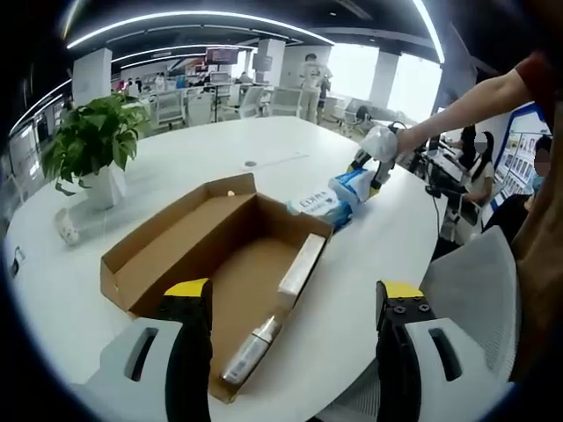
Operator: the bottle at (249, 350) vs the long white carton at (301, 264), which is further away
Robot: the long white carton
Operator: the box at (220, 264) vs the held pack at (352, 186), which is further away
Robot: the held pack
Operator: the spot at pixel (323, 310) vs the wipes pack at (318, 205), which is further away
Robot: the wipes pack at (318, 205)
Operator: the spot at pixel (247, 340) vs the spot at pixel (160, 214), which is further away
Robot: the spot at pixel (160, 214)
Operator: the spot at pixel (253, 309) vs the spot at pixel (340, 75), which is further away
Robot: the spot at pixel (340, 75)
